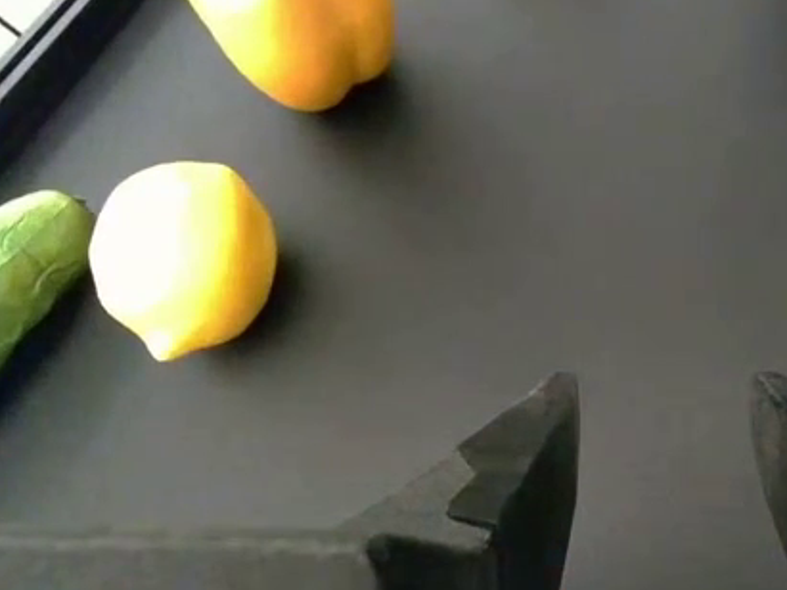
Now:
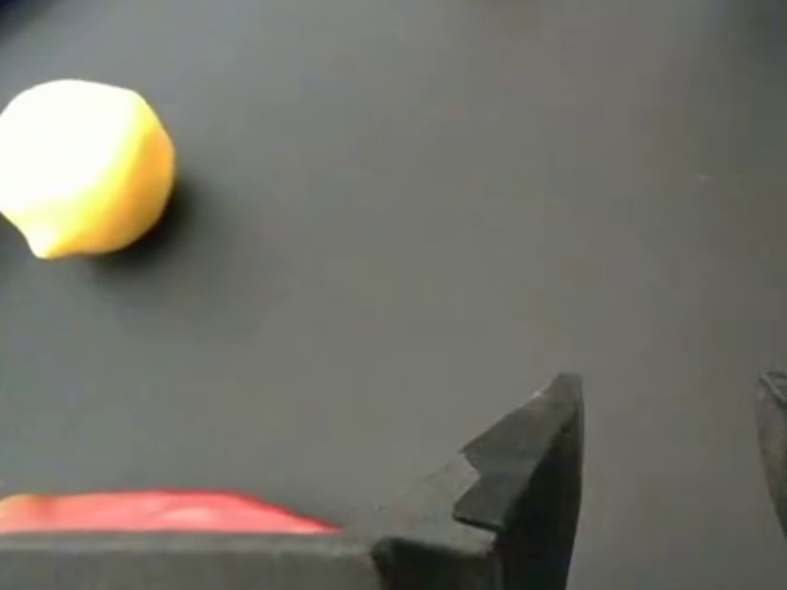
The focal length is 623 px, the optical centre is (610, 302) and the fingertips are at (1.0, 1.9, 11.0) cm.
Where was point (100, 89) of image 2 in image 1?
[192, 168]
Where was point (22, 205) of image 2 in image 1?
[133, 310]
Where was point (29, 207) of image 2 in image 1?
[141, 310]
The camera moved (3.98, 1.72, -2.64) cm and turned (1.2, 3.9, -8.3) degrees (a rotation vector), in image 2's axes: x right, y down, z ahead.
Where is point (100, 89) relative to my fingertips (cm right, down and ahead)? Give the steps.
Same point in image 1: (192, 168)
Lens distortion: small
Corrected for the turn = (192, 168) rotated by (-1.2, -3.9, 8.3) degrees = (155, 111)
Parallax in x = 155 − 100 = 55 px
Pixels from centre = 155 − 610 = -455 px
Depth = (focal length × move right − pixels from centre × move ahead) ÷ parallax = (623 × 3.98 − (-455) × (-2.64)) ÷ 55 = (2479.54 − 1201.2) ÷ 55 = 1278.34 ÷ 55 = 23.2 cm
Right of the camera ≈ -19.3 cm
Down from the camera ≈ -8.1 cm
Offset = (right, down, depth) − fingertips = (-19.3, -8.1, 23.2) − (1.0, 1.9, 11.0) = (-20.3, -10.0, 12.2) cm
Would the fingertips close on that exact spot? no
